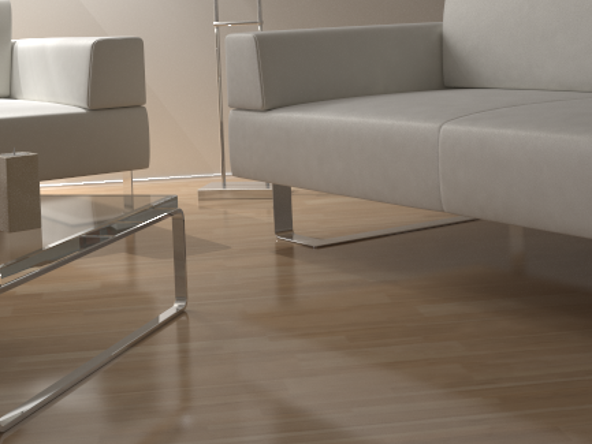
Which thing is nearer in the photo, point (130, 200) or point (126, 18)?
point (130, 200)

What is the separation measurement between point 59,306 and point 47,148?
77cm

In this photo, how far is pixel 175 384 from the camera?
2119 millimetres

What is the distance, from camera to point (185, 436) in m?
1.87

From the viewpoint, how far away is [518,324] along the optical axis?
240 cm

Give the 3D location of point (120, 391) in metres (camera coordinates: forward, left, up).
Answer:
(2.10, 0.30, -0.28)

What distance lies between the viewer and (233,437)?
6.08 ft

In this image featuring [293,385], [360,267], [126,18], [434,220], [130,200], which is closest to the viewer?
[293,385]

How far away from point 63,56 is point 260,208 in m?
0.82

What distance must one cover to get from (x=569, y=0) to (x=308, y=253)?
94cm

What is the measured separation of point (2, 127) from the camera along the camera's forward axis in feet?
10.7

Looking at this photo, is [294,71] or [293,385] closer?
[293,385]

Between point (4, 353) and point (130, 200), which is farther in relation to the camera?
point (130, 200)

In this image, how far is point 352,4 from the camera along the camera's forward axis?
4714mm

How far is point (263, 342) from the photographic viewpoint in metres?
2.36

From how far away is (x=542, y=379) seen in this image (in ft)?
6.77

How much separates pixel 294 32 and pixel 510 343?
1.22 meters

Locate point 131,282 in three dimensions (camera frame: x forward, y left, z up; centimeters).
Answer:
(293, 39, -14)

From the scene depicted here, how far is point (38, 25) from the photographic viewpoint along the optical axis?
4.54 meters

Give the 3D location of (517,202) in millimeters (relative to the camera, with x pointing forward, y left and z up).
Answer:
(2359, -430, 39)

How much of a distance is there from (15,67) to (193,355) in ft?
6.21

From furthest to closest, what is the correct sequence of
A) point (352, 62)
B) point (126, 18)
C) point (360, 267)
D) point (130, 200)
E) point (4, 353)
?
1. point (126, 18)
2. point (352, 62)
3. point (360, 267)
4. point (130, 200)
5. point (4, 353)

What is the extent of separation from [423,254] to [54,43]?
4.42 feet
